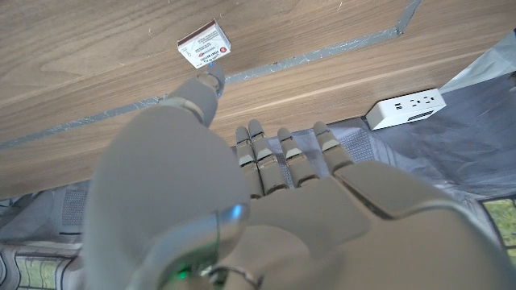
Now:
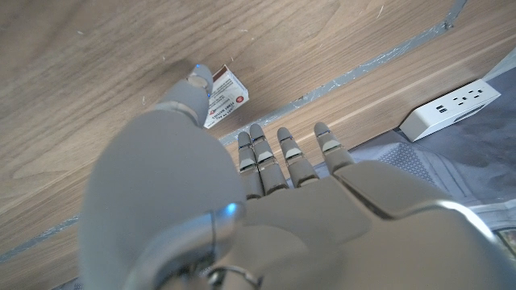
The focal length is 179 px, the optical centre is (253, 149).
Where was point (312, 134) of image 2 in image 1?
[286, 100]
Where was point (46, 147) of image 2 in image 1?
[70, 50]
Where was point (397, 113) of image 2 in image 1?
[364, 101]
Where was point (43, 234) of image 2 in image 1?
[50, 130]
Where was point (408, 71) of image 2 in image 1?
[369, 63]
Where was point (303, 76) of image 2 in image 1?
[277, 44]
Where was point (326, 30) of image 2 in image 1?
[296, 10]
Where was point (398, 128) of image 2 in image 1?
[365, 117]
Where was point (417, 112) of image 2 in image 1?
[379, 104]
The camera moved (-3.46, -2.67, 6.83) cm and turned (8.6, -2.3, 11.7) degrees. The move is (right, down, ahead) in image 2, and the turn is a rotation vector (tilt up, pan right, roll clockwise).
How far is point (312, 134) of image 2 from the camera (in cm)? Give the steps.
Same point in image 1: (286, 100)
Lens distortion: small
Without the rotation = (286, 100) rotated by (-8.6, 2.3, -11.7) degrees = (285, 121)
Disparity in x = 285 − 312 = -27 px
Pixels from centre = 285 − 253 = 32 px
Depth = (focal length × move right − pixels from centre × move ahead) ÷ disparity = (179 × (-3.46) − 32 × 6.83) ÷ (-27) = (-619.34 − 218.56) ÷ (-27) = -837.9 ÷ (-27) = 31.0 cm
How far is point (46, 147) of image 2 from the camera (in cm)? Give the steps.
Same point in image 1: (70, 50)
Lens distortion: small, but non-square pixels can throw off triangulation
Depth ≈ 15.7 cm
